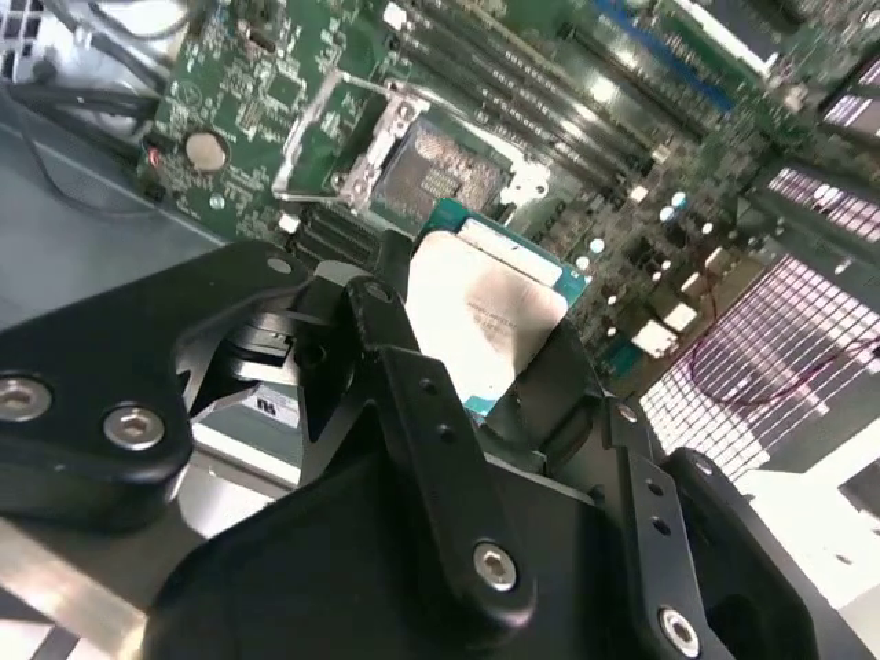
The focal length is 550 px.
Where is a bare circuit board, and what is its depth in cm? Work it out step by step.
Location: (609, 127)
Edge pixels: (149, 187), (745, 187)
Size in the image = 745 − 149 = 596 px
Actual size ≈ 33.1 cm
Distance from the camera = focal length × actual size ÷ size in the image = 550 × 33.1 ÷ 596 = 30.5 cm
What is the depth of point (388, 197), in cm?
30.1
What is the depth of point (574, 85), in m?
0.273
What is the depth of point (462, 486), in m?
0.072
